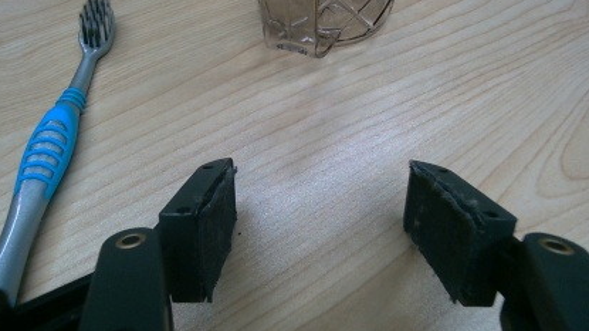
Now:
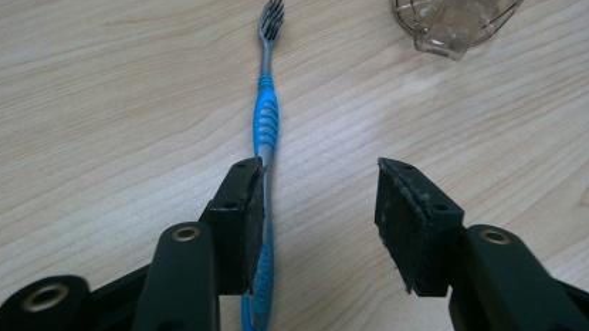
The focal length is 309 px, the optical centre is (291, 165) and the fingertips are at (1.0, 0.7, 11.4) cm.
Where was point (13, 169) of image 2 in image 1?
out of view
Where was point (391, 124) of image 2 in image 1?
[234, 142]
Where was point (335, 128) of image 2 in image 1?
[158, 152]
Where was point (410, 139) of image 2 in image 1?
[261, 159]
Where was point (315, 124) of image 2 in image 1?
[133, 148]
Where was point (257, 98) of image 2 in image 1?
[42, 118]
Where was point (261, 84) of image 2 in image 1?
[59, 100]
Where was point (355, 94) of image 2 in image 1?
[194, 107]
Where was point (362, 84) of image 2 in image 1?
[205, 95]
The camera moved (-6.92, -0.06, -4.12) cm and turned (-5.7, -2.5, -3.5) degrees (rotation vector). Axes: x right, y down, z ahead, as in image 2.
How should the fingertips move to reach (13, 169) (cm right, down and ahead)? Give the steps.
In image 1: out of view, so can't triangulate
Depth ≈ 15.2 cm
Right of the camera = (x - centre x) * depth / focal length = (13 - 291) * 15.2 / 309 = -13.7 cm
Down from the camera = (y - centre y) * depth / focal length = (169 - 165) * 15.2 / 309 = 0.2 cm
From the fingertips = (right, down, depth) - fingertips = (-13.7, 0.2, 15.2) - (1.0, 0.7, 11.4) = (-14.7, -0.5, 3.8) cm
Would the fingertips close on that exact spot? no
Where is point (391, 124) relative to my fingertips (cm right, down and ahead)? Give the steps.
In image 1: (234, 142)
Lens distortion: small
Corrected for the turn = (234, 142) rotated by (5.7, 2.5, 3.5) degrees = (250, 108)
Parallax in x = 250 - 391 = -141 px
Pixels from centre = 250 - 291 = -41 px
Depth = (focal length * move right - pixels from centre * move ahead) / parallax = (309 * (-6.92) - (-41) * (-4.12)) / (-141) = (-2138.28 - 168.92) / (-141) = -2307.2 / (-141) = 16.4 cm
Right of the camera = (x - centre x) * depth / focal length = (391 - 291) * 16.4 / 309 = 5.3 cm
Down from the camera = (y - centre y) * depth / focal length = (124 - 165) * 16.4 / 309 = -2.2 cm
From the fingertips = (right, down, depth) - fingertips = (5.3, -2.2, 16.4) - (1.0, 0.7, 11.4) = (4.3, -2.9, 5.0) cm
Would the fingertips close on that exact spot? no
